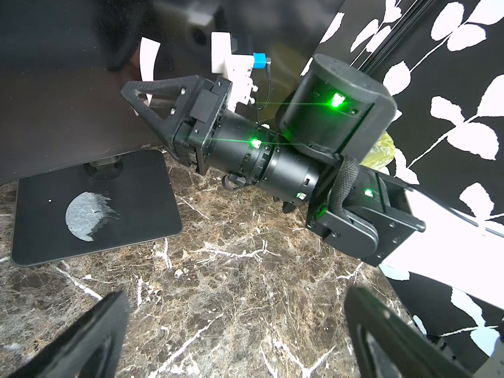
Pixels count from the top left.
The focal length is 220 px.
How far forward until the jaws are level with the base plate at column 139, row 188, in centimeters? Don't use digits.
thirty-four centimetres
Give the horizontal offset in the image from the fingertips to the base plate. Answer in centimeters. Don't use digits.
left by nineteen centimetres
